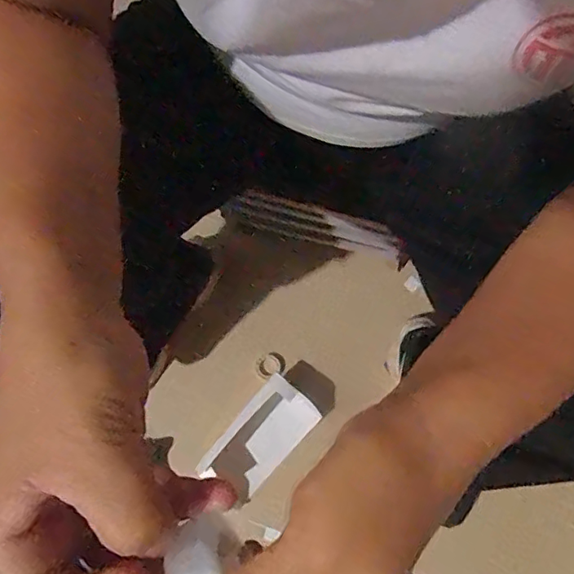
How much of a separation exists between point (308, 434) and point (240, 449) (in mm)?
97

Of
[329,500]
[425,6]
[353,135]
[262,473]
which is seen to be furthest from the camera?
[262,473]

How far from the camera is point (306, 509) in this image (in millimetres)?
170

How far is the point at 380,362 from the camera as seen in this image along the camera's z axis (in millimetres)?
751

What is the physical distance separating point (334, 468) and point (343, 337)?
594 millimetres

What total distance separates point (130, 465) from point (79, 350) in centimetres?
4.5

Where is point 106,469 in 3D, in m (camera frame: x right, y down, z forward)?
(-0.060, 0.061, 0.171)

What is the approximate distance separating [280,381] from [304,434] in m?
0.100

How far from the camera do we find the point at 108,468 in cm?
17.1

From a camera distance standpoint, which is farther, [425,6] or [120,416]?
[425,6]

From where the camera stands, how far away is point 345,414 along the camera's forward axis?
0.730 metres

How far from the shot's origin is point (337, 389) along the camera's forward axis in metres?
0.744

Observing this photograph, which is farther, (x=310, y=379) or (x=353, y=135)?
(x=310, y=379)

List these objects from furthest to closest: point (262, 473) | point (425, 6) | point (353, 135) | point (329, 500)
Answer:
point (262, 473) > point (353, 135) > point (425, 6) > point (329, 500)

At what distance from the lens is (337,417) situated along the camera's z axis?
0.730m

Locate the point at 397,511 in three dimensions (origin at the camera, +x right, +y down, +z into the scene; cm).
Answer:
(3.6, 7.4, 16.8)

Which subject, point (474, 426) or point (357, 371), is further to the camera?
point (357, 371)

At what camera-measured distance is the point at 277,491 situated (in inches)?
27.64

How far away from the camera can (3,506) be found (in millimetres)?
174

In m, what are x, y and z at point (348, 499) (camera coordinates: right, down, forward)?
(0.020, 0.070, 0.168)

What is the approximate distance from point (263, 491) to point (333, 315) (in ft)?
0.877

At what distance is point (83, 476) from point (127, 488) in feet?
0.050

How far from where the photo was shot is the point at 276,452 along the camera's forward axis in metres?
0.718
